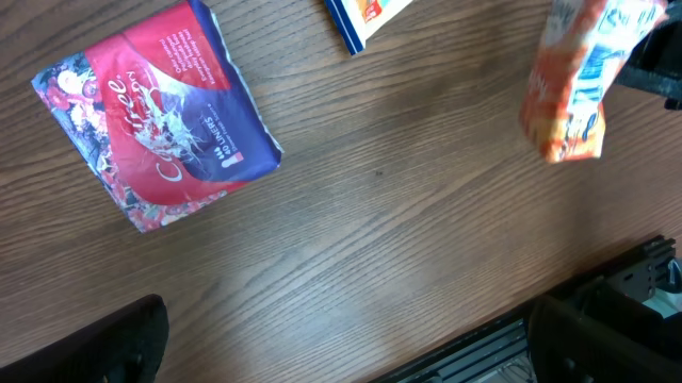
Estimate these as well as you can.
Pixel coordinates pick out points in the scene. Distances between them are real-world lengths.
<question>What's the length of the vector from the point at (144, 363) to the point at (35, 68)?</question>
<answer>11.2 inches</answer>
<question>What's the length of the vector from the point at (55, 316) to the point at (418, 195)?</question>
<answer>14.2 inches</answer>
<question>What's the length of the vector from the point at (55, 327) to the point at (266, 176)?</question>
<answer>9.2 inches</answer>
